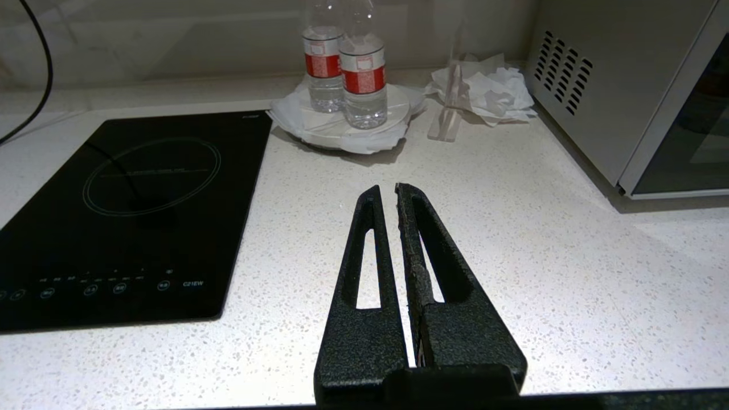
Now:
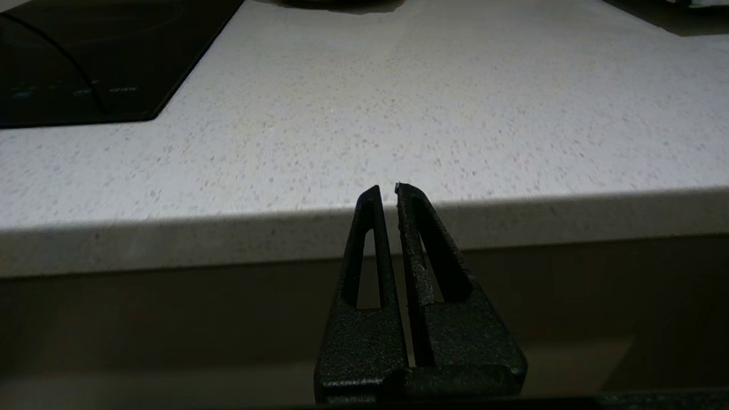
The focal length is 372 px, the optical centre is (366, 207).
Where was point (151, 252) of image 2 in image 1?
out of view
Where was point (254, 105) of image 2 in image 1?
[293, 302]
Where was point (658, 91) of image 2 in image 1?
[591, 289]
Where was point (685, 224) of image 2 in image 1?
out of view
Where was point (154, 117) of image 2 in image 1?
[220, 316]
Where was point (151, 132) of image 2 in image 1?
[221, 335]
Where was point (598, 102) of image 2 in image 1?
[546, 303]
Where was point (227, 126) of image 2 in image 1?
[275, 328]
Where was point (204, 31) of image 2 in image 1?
[242, 194]
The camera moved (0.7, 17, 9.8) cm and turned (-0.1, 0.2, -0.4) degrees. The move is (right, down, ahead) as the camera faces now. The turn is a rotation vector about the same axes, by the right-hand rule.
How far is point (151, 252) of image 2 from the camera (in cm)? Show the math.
Match in image 1: out of view, so can't triangulate
Depth by eye ≈ 19.8 cm
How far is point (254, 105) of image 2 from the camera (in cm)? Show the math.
Match in image 1: (293, 302)
Lens distortion: small
Corrected for the turn = (293, 302) rotated by (0.1, -0.2, 0.4) degrees = (291, 301)
Disparity in y = 301 - 105 = 196 px
Pixels from centre = 301 - 207 = 94 px
Depth = (focal length × move down - pixels from centre × move ahead) / disparity = (372 × 17 - 94 × 9.8) / 196 = (6324 - 921.2) / 196 = 5402.8 / 196 = 27.6 cm
